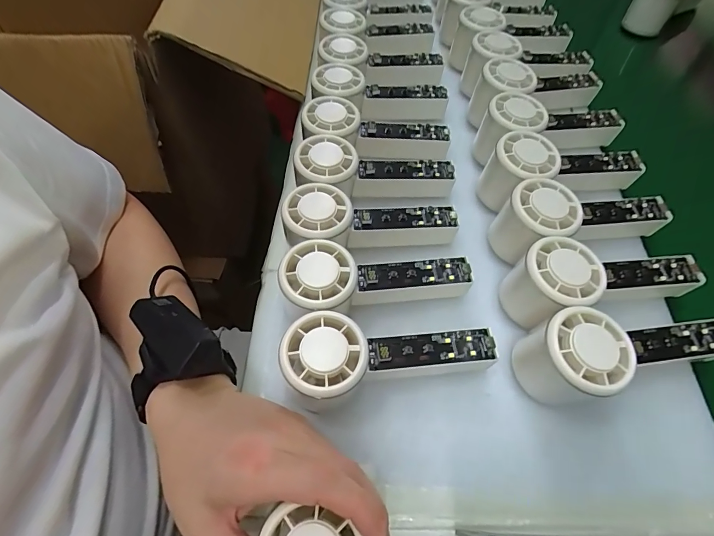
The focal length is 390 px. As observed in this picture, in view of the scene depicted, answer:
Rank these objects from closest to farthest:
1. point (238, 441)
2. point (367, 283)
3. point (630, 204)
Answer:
point (238, 441), point (367, 283), point (630, 204)

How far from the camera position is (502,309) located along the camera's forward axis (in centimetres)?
32.7

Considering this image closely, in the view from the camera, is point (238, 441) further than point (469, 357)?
No

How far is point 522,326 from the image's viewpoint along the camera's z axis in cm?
31.0

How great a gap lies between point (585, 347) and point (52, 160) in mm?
399

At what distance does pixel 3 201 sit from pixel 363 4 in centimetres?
47.7

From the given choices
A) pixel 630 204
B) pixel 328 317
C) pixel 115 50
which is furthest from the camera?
pixel 115 50

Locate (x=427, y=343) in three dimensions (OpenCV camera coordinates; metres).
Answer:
(0.050, 0.053, 0.276)

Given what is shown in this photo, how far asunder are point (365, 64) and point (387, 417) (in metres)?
0.37

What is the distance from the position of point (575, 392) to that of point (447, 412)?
0.285 feet

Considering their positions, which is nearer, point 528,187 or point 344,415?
point 344,415

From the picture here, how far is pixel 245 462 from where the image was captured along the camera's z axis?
207mm

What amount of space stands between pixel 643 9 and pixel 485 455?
617 mm

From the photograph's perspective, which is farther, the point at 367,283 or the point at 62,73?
the point at 62,73

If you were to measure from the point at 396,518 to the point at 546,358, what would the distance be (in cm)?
14.3

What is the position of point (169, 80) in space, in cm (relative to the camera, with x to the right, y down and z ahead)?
(-21.8, -21.8, 45.6)

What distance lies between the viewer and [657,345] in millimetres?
273

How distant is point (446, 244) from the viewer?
14.21 inches

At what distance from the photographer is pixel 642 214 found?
0.34m

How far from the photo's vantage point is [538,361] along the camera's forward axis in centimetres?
27.0

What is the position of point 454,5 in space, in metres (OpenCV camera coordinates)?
(0.121, -0.324, 0.483)

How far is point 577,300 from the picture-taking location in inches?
10.52

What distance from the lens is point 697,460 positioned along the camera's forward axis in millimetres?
272
